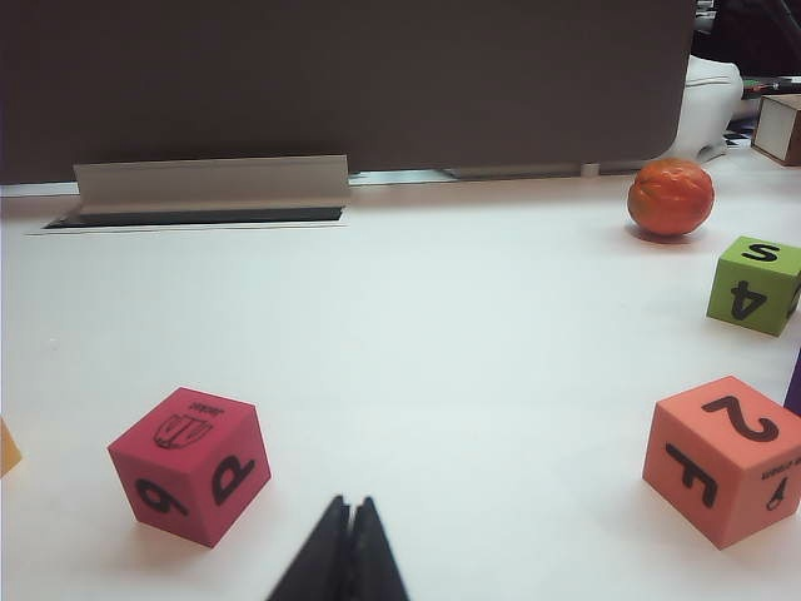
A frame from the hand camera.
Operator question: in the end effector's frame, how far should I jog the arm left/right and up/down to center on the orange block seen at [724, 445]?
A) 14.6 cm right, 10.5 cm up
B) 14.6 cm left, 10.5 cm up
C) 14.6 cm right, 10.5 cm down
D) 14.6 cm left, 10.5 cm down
C
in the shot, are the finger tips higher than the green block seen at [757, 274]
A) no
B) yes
A
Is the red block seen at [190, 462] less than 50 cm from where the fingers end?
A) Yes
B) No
A
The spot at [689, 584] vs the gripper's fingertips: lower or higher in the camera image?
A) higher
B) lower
B
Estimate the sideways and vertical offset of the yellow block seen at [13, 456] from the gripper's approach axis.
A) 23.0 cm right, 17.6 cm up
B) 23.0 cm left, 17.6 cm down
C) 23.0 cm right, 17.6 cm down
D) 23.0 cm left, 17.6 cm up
B
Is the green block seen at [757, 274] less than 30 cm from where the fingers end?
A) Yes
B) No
B
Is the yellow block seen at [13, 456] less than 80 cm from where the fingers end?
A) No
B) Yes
B
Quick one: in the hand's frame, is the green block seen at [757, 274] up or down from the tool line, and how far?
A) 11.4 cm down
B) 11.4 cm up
A
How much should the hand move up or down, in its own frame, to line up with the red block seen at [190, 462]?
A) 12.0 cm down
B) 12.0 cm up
A
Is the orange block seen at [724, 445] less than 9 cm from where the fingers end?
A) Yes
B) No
B
